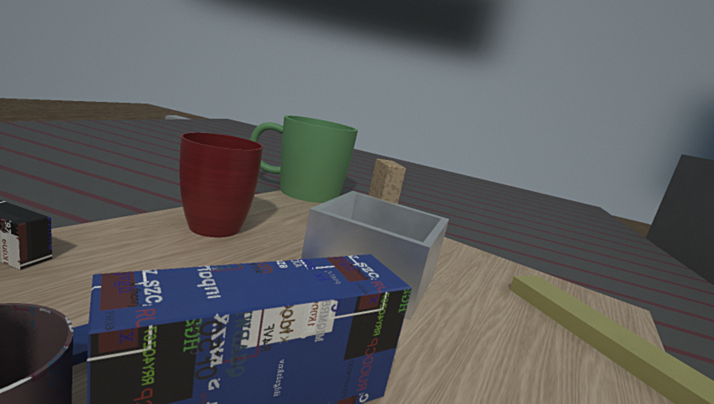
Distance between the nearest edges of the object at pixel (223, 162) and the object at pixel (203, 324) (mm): 157
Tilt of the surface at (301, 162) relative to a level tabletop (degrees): 85
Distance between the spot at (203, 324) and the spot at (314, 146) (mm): 350
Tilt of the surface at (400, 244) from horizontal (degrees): 90
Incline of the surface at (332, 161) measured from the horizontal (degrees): 85
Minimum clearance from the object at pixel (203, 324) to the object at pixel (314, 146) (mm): 278
